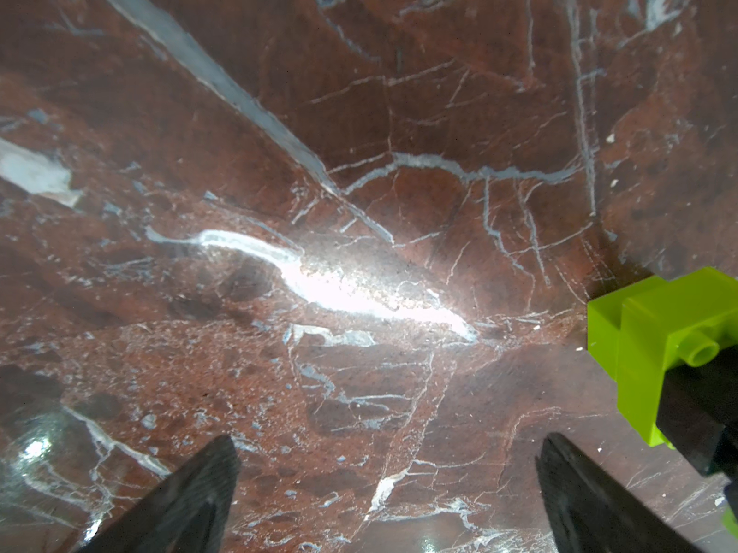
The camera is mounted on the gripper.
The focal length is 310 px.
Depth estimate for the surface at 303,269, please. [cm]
11
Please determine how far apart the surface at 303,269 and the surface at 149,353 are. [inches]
3
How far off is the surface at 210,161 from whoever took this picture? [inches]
4
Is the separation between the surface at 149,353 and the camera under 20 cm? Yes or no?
yes
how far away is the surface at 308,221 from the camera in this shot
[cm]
10
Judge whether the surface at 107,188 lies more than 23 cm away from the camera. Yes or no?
no
